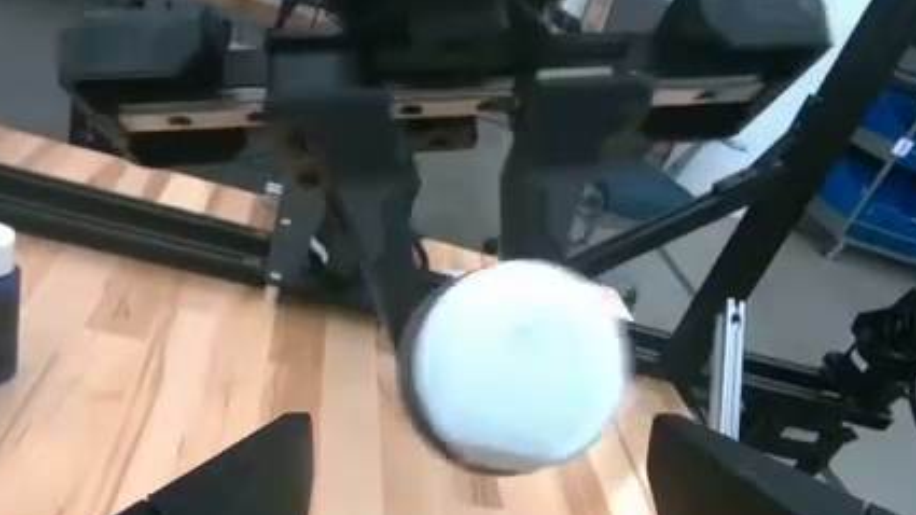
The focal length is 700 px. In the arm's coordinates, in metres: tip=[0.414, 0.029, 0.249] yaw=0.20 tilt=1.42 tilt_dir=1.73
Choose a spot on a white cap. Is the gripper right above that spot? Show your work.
White cap: pixel (518, 363)
Where the gripper would land: below the picture
Gap right in the picture: about -0.007 m
Gap up in the picture: about -0.013 m, ignoring height (the point only appears above the landing spot because of the viewpoint)
Picture right, in the arm's axes = (cos(yaw), sin(yaw)) = (cos(0.20), sin(0.20)) = (0.980, 0.199)
Picture up, in the arm's axes = (-sin(yaw), cos(yaw)) = (-0.199, 0.980)
Move = gap right * picture right + gap up * picture up = -0.007 * (0.980, 0.199) + (-0.013) * (-0.199, 0.980) = (-0.004, -0.014) m
New position = tip + move = (0.414, 0.029) + (-0.004, -0.014) = (0.410, 0.015) m
Distance to move = sqrt((-0.004)^2 + (-0.014)^2) = 0.015 m
Lined up (within 0.02 m)? 0.015 < 0.02, so yes
